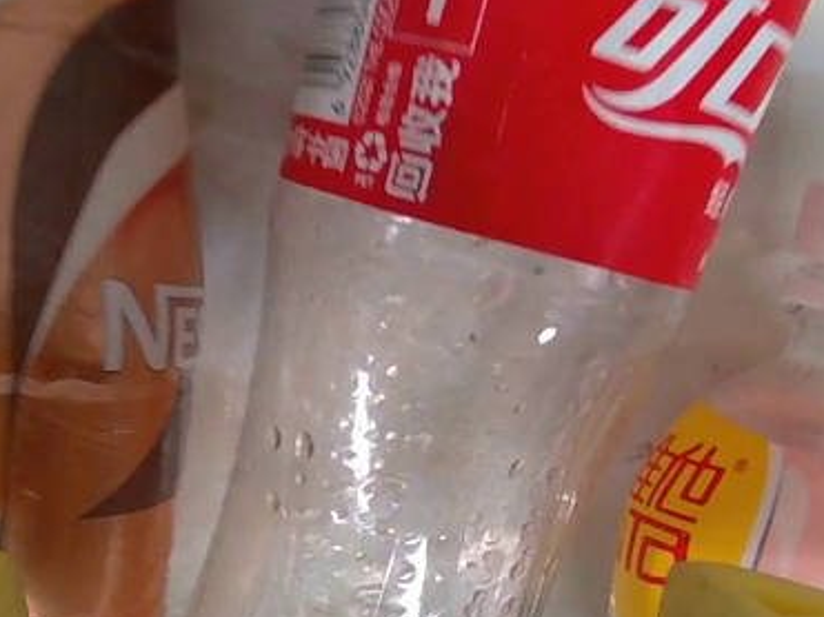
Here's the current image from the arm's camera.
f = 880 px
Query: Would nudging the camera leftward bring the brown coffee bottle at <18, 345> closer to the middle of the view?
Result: Yes.
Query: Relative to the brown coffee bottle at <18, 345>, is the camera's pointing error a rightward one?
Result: Yes.
